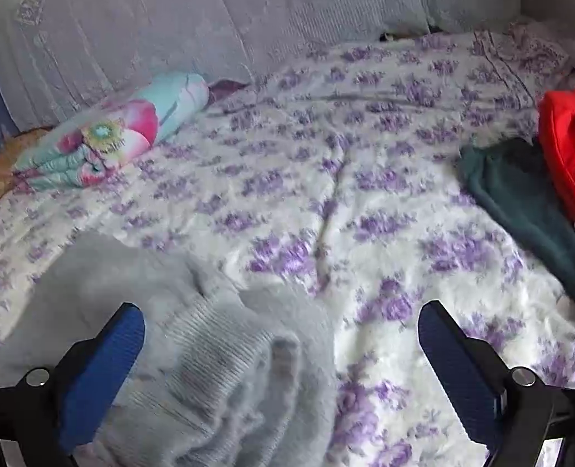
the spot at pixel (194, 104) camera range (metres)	0.810
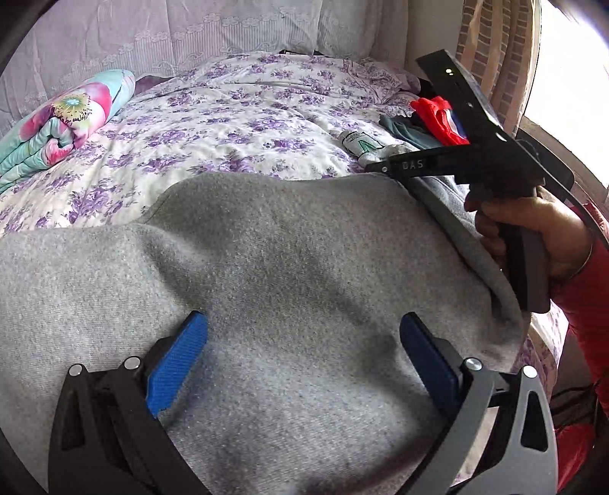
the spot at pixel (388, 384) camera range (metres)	0.090
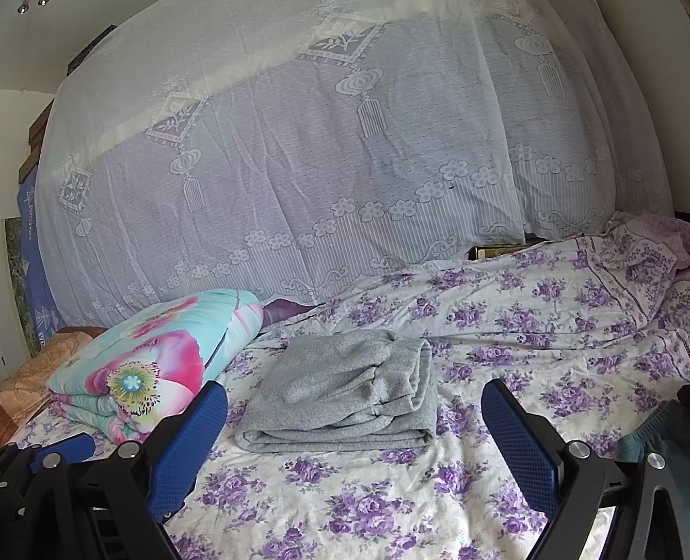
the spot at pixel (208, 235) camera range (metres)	0.715
